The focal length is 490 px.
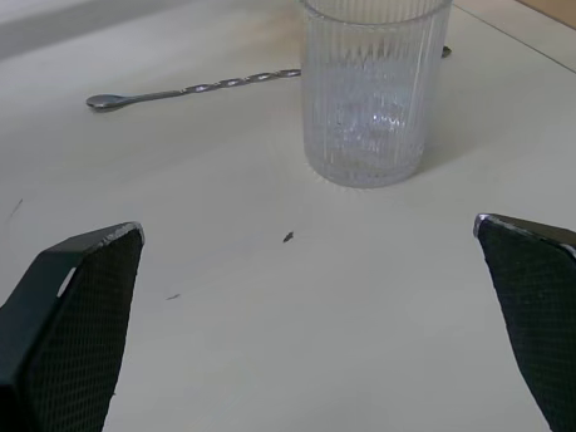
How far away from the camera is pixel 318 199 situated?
0.857 ft

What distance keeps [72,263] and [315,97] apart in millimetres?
190

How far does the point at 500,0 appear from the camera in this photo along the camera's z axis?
390 millimetres

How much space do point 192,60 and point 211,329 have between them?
219 millimetres

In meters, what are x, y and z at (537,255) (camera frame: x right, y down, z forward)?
(0.042, 0.007, 0.084)

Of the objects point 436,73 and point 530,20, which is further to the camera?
point 530,20

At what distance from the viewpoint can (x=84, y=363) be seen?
7.1 cm

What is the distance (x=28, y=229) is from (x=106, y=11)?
24.5 centimetres

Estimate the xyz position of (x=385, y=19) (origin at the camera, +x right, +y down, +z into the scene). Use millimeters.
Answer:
(51, -103, 255)

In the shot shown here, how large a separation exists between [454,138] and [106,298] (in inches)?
9.84

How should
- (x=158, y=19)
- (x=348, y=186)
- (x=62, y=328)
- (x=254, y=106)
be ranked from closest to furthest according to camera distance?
(x=62, y=328), (x=348, y=186), (x=254, y=106), (x=158, y=19)

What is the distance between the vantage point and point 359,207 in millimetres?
256

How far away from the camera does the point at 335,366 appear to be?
0.649ft

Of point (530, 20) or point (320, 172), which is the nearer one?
point (320, 172)

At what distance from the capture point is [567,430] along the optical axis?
78 millimetres

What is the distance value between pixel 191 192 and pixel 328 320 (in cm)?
10.4

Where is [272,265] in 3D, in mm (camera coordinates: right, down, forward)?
(-7, 23, 232)

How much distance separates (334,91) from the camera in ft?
0.762

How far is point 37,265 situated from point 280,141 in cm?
22.8

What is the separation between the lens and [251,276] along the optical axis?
0.747 ft

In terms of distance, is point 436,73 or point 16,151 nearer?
point 436,73

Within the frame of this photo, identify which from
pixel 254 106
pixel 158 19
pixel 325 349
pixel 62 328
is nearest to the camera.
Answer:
pixel 62 328

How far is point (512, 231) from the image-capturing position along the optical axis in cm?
9.2
